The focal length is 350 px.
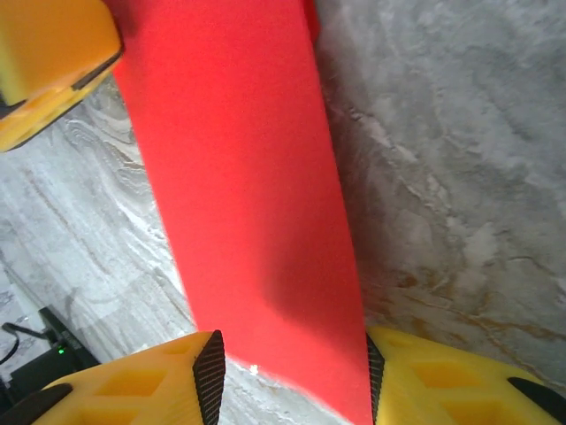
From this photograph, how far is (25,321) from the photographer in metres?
0.628

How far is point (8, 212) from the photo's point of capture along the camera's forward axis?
38.7cm

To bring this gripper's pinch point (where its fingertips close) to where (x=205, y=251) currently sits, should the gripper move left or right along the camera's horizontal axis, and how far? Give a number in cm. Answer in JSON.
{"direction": "left", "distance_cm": 3.1}

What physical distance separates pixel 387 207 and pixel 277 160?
0.102ft

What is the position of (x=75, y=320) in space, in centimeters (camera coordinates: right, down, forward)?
(-22.9, 11.9, 37.6)

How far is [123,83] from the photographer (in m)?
0.125

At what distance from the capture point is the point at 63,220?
25.5 centimetres

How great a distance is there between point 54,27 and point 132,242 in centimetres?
11.7

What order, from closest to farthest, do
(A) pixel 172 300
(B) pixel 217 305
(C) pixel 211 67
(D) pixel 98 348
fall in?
(C) pixel 211 67
(B) pixel 217 305
(A) pixel 172 300
(D) pixel 98 348

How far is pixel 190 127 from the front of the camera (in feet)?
0.359

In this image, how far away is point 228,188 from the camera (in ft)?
0.356

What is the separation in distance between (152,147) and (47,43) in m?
0.046

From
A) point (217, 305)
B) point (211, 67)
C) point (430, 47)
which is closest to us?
point (430, 47)

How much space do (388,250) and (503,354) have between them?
0.108ft

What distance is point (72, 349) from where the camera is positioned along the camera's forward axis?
41.2 cm

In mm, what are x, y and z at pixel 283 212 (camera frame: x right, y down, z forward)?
(0, 0, 97)

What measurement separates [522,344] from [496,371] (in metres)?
0.013

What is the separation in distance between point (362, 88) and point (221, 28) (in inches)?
1.60

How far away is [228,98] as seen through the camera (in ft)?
0.309

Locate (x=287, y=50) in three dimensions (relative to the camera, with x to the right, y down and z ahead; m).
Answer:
(0.001, -0.037, 0.078)

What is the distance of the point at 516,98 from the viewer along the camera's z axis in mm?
57

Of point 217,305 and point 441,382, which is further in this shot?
point 217,305

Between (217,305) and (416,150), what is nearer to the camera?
(416,150)

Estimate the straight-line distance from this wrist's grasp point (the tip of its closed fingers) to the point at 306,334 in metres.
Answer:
0.019

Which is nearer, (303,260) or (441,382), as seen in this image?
(441,382)

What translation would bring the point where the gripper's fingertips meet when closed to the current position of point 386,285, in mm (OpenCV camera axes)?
(25, -17, -5)

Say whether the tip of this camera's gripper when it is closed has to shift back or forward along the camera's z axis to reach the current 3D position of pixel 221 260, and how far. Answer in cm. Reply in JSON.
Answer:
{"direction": "forward", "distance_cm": 3.4}
